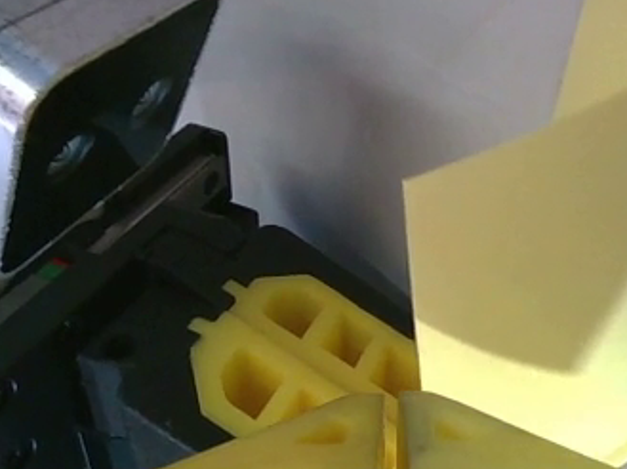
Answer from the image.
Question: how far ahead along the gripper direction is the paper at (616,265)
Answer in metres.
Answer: Approximately 0.030 metres.

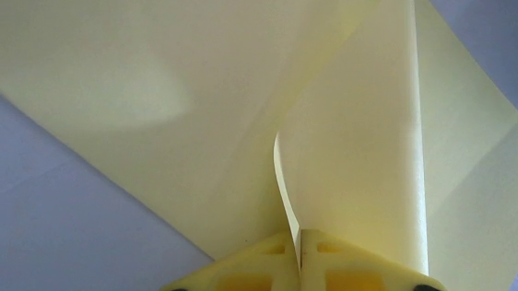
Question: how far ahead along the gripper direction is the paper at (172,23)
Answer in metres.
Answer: Approximately 0.018 metres.

